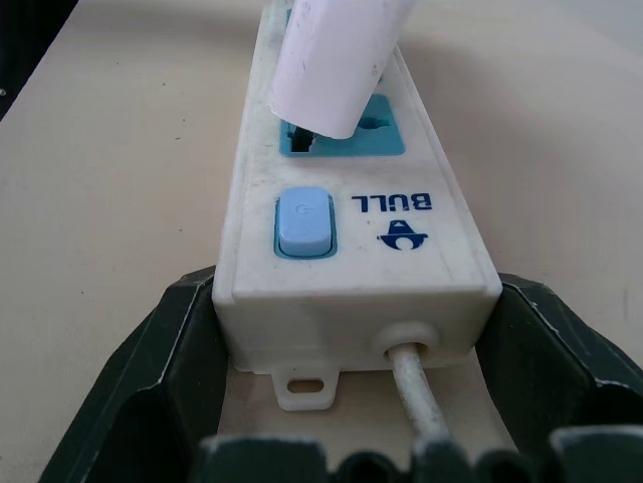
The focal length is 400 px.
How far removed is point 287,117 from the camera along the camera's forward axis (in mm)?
91

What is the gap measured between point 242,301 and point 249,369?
0.02 meters

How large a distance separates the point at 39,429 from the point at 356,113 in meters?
0.10

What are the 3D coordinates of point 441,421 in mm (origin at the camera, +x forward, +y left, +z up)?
(71, -22, -32)

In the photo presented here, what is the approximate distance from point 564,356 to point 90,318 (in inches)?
4.20

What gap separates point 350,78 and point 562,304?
0.195 feet

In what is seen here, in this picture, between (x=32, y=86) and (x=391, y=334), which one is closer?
(x=391, y=334)

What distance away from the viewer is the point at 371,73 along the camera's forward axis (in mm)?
81

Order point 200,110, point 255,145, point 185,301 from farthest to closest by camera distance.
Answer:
point 200,110 → point 255,145 → point 185,301

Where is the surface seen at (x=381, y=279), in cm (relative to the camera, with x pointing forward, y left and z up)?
(7.5, -1.2, -0.7)

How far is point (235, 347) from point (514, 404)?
0.06 metres

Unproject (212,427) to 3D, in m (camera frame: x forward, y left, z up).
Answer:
(0.072, 0.019, -0.034)

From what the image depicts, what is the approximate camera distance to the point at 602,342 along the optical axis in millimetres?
64

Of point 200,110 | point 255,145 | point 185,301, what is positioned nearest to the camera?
point 185,301

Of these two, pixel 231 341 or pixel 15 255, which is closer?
pixel 231 341

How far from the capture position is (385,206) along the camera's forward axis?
0.09 meters

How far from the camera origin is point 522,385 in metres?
0.07

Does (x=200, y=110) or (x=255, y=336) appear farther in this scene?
(x=200, y=110)

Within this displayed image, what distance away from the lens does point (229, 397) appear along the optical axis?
0.09 meters

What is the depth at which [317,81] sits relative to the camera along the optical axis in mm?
84

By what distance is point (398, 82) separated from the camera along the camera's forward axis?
128mm

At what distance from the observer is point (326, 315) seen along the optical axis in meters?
0.08

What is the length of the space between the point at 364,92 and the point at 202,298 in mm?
54
